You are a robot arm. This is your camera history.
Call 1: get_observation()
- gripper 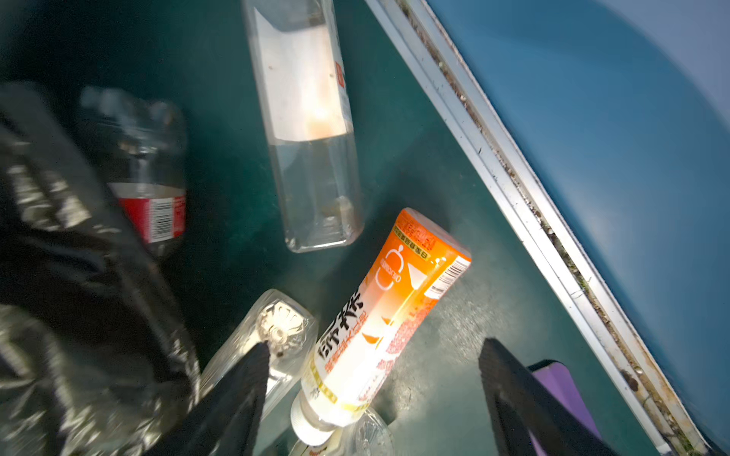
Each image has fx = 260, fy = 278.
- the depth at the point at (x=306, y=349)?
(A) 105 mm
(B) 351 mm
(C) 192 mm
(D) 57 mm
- C
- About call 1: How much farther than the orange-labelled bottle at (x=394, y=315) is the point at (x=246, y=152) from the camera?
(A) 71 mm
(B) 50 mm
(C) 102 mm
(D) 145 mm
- B
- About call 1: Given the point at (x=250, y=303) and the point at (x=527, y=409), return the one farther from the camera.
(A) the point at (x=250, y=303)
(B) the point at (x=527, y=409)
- A
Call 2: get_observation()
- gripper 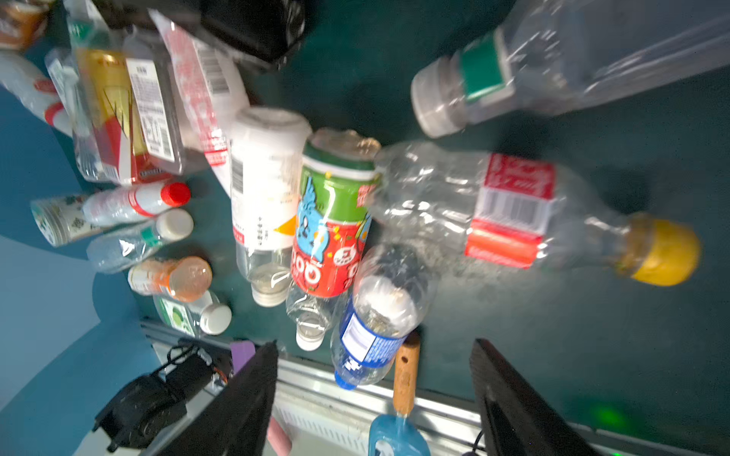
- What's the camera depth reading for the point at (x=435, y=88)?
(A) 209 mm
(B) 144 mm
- B
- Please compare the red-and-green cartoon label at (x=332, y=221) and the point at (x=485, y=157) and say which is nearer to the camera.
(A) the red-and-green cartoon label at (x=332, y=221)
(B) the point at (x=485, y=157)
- B
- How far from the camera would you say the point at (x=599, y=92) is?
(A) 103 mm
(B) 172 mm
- A
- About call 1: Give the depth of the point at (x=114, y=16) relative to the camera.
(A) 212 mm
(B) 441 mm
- A
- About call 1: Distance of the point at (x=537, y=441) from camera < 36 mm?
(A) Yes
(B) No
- B
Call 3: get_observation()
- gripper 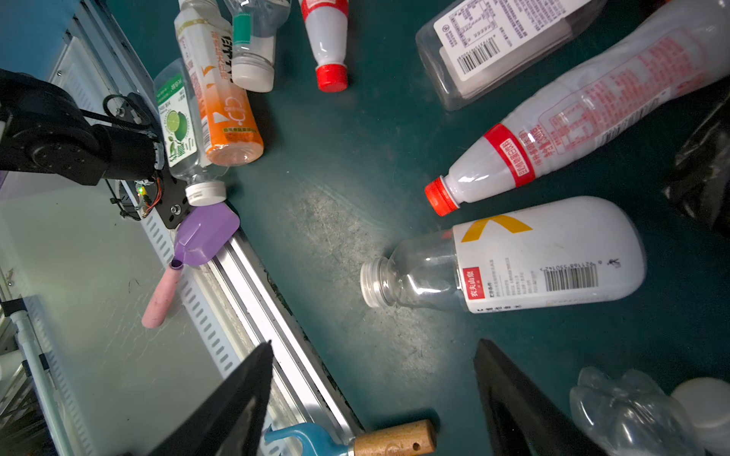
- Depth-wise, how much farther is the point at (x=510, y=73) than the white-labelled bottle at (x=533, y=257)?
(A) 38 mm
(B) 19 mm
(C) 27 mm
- A
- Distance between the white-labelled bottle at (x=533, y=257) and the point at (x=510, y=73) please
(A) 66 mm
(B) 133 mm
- B
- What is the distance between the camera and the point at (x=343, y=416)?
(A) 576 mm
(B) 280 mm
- B
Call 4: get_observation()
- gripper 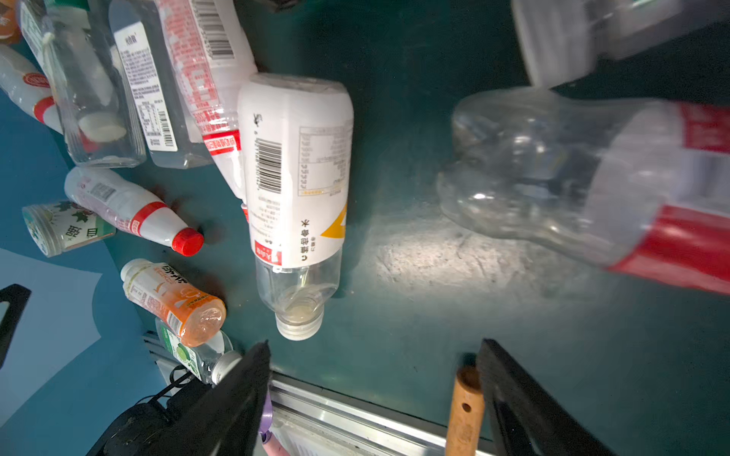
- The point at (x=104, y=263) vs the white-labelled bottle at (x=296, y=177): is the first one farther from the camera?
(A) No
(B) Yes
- B
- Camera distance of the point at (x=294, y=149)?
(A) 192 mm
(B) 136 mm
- B
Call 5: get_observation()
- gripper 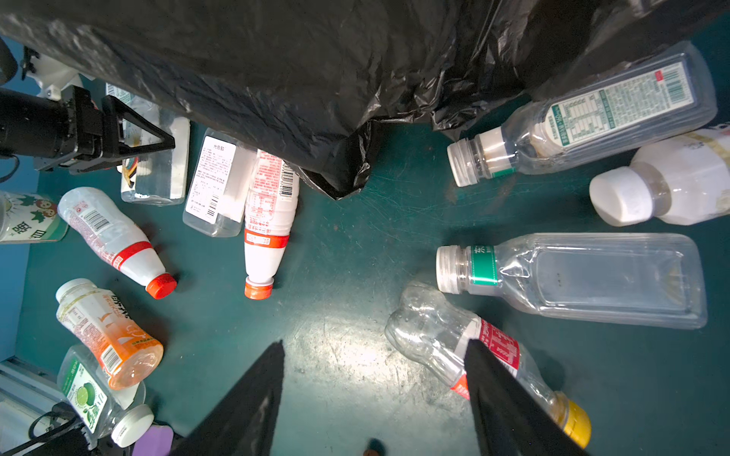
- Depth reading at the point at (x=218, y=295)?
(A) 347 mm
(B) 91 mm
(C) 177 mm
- A
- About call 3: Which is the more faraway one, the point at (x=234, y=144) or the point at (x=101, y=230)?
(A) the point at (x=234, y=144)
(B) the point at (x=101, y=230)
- B
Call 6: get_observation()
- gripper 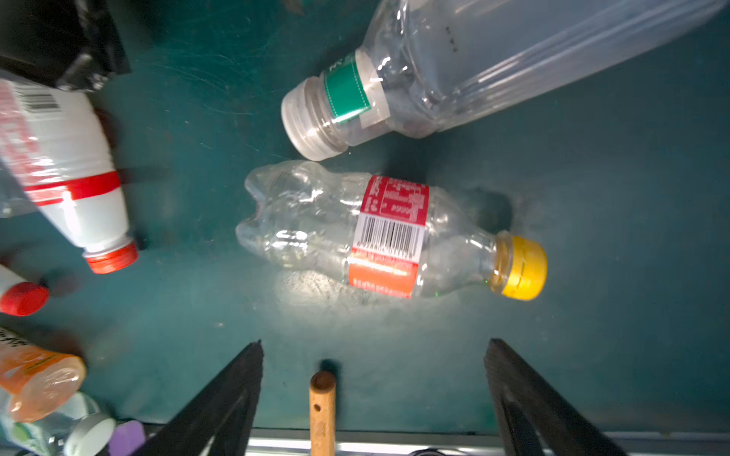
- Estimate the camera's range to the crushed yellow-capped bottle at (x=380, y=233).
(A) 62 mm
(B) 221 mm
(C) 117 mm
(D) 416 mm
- C
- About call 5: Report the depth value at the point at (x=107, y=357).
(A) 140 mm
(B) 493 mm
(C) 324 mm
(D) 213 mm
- C
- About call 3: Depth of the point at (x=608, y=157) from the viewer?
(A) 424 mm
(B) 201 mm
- B
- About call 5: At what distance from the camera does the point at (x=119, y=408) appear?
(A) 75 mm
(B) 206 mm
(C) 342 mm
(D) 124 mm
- C
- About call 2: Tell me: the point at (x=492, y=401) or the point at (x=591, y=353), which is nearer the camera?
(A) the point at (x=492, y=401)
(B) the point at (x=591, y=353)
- A
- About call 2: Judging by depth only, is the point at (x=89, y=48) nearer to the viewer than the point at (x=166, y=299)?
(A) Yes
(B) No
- A
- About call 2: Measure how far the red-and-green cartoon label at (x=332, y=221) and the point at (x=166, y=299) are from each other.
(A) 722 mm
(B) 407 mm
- B
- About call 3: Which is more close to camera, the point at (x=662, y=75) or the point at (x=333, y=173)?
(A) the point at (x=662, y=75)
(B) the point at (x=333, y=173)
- A
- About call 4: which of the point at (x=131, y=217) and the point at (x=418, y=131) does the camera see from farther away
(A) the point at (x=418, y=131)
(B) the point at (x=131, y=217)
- B
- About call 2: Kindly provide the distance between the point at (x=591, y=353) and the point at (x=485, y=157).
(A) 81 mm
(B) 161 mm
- B
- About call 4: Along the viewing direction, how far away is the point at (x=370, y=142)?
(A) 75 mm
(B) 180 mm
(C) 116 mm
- B
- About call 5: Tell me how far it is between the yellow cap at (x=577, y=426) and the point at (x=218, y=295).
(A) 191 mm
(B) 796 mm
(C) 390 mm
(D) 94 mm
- C
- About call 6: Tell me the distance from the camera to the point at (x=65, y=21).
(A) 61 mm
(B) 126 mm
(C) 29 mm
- B
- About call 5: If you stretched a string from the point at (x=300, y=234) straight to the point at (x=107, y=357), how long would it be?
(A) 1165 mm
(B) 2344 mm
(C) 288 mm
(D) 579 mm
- C
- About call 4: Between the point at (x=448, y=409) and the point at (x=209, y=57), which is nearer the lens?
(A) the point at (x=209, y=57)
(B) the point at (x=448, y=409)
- A
